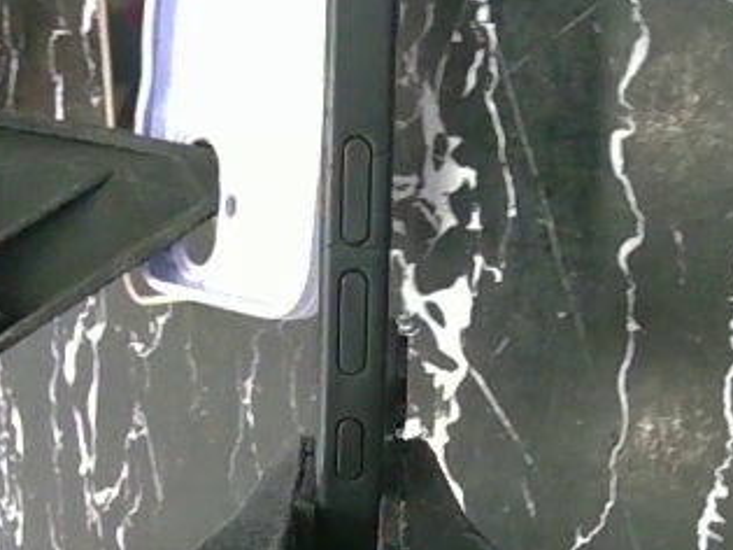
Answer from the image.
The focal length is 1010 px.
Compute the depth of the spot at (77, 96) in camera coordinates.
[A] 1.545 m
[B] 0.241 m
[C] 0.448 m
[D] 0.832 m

[C] 0.448 m

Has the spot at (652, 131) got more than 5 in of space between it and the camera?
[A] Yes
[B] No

[A] Yes

